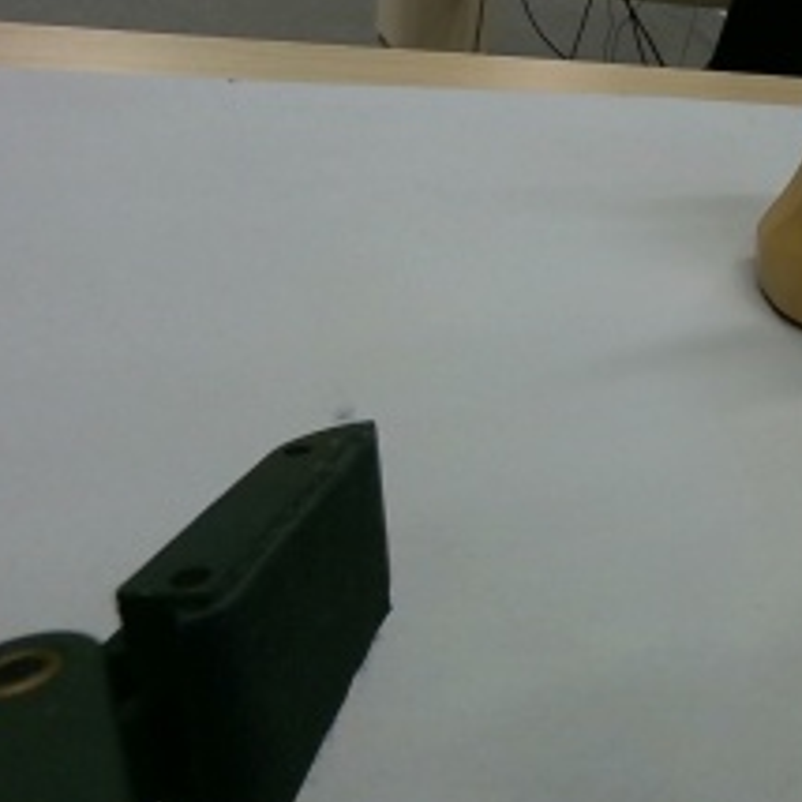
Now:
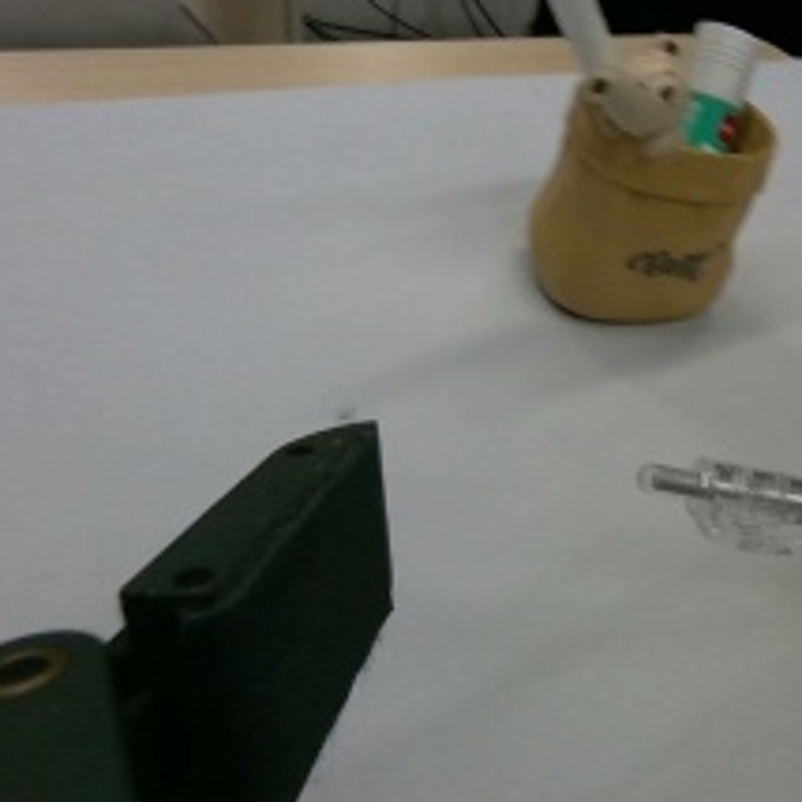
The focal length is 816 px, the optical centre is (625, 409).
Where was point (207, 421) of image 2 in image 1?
[464, 372]
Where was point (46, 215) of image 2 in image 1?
[326, 175]
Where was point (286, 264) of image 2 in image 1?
[530, 243]
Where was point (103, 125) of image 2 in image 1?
[371, 105]
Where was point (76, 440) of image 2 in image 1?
[352, 371]
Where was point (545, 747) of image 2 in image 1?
[784, 731]
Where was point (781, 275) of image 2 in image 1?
out of view
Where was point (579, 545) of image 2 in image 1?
out of view
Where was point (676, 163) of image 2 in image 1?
out of view
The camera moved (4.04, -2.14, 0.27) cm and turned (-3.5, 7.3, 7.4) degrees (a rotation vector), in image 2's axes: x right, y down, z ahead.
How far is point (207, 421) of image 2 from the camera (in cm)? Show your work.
Same point in image 1: (464, 372)
Lens distortion: small
Without the rotation = (464, 372) rotated by (3.5, -7.3, -7.4) degrees = (345, 349)
Parallax in x = 345 − 207 = 138 px
Pixels from centre = 345 − 625 = -280 px
Depth = (focal length × move right − pixels from centre × move ahead) / parallax = (816 × 4.04 − (-280) × 0.27) / 138 = (3296.64 − (-75.6)) / 138 = 3372.24 / 138 = 24.4 cm
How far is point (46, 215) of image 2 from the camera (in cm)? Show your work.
Same point in image 1: (326, 175)
Lens distortion: small
Without the rotation = (326, 175) rotated by (3.5, -7.3, -7.4) degrees = (161, 155)
Parallax in x = 161 − 46 = 115 px
Pixels from centre = 161 − 625 = -464 px
Depth = (focal length × move right − pixels from centre × move ahead) / parallax = (816 × 4.04 − (-464) × 0.27) / 115 = (3296.64 − (-125.28)) / 115 = 3421.92 / 115 = 29.8 cm
